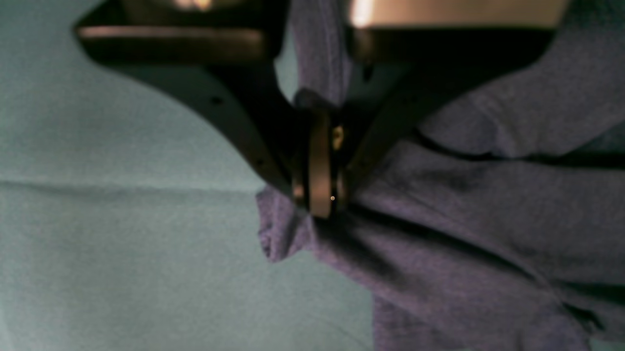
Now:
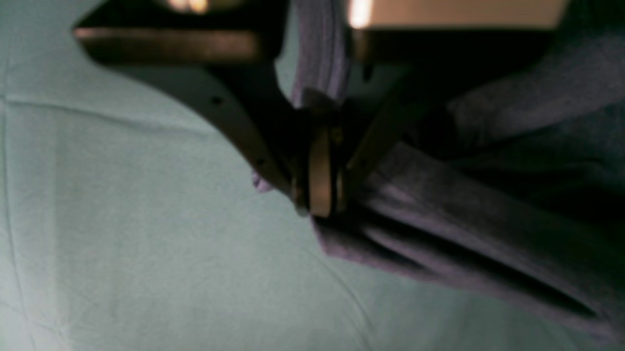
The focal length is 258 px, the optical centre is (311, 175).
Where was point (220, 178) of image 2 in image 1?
[203, 245]
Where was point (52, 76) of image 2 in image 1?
out of view
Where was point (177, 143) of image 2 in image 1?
[139, 205]
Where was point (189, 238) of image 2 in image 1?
[163, 333]
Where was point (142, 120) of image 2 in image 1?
[89, 179]
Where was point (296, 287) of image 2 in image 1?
out of view
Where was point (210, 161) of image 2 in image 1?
[187, 224]
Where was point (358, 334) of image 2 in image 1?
out of view
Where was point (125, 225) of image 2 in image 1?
[73, 324]
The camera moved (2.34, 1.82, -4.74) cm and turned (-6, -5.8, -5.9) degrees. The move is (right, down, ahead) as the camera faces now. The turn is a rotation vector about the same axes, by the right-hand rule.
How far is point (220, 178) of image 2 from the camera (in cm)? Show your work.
In image 1: (203, 245)
Lens distortion: small
Without the rotation = (203, 245) rotated by (6, 5.8, 5.9) degrees = (229, 205)
Parallax in y = 205 − 178 = 27 px
Pixels from centre = 205 − 175 = 30 px
Depth = (focal length × move down − pixels from centre × move ahead) ÷ parallax = (258 × 1.82 − 30 × (-4.74)) ÷ 27 = (469.56 − (-142.2)) ÷ 27 = 611.76 ÷ 27 = 22.7 cm
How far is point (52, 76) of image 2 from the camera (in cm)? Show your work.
In image 1: out of view, so can't triangulate
Depth ≈ 21.5 cm
